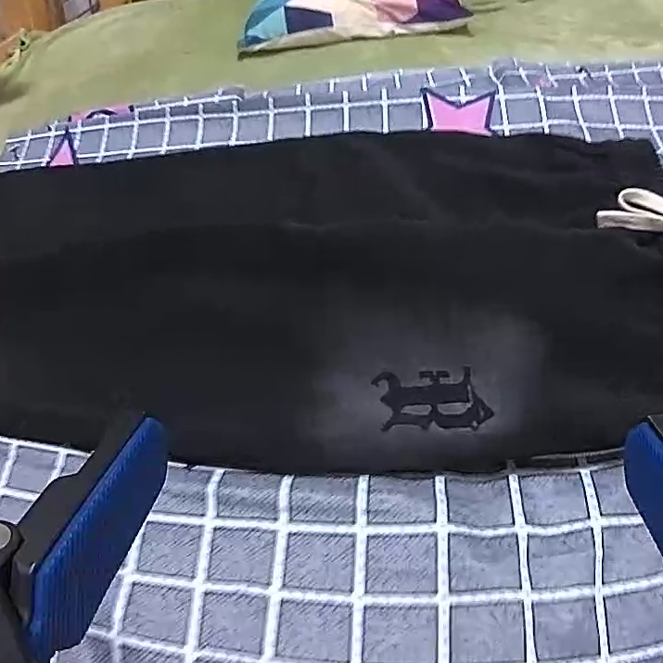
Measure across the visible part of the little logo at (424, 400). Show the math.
Actual size ≈ 5.9 cm
Edge pixels: (382, 403), (481, 397)
Apparent size = √((481 − 382)² + (403 − 397)²) = 99 px
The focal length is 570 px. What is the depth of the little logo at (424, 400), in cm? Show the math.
Distance from the camera = focal length × actual size ÷ apparent size = 570 × 5.9 ÷ 99 = 34.0 cm
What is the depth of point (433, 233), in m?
0.395
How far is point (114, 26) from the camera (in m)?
1.010
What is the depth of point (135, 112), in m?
0.632
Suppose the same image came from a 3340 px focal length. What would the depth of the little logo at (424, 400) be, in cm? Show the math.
Distance from the camera = focal length × actual size ÷ apparent size = 3340 × 5.9 ÷ 99 = 199.1 cm
